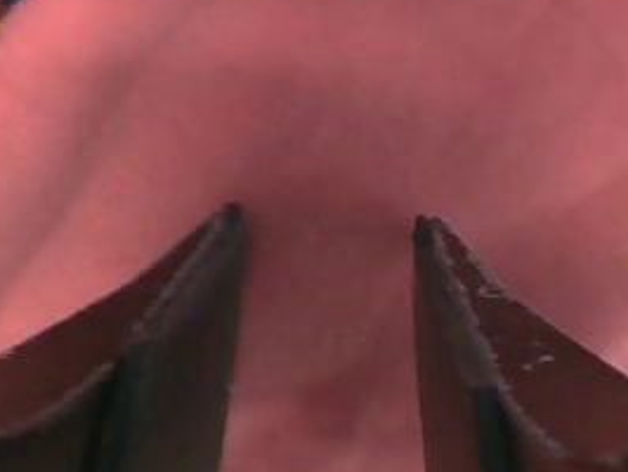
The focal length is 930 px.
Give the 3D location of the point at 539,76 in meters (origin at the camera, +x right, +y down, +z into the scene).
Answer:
(0.037, -0.026, 0.150)

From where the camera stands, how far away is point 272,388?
167mm

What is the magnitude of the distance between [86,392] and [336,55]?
0.08 metres

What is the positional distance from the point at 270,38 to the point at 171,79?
0.02 metres

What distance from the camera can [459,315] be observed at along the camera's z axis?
0.10 m

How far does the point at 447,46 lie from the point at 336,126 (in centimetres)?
2.2

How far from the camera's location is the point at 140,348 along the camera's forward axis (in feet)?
0.30

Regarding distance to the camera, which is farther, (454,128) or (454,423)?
(454,128)

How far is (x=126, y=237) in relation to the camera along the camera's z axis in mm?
150

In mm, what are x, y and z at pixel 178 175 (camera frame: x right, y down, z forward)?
(-21, -10, 146)

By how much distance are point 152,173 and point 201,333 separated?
3.9 centimetres

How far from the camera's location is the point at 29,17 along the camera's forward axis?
12.6 centimetres

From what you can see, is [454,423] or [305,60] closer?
[454,423]

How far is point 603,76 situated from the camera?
0.15 metres

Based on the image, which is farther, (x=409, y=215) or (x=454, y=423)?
(x=409, y=215)

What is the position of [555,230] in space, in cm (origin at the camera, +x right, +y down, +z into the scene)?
(4.3, -0.1, 16.2)

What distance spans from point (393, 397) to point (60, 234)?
0.218 feet

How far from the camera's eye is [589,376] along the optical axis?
0.08 metres

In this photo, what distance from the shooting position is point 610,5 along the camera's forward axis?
0.481 ft

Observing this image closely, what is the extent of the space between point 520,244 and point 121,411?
0.10m

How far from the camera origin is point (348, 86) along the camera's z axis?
0.14m
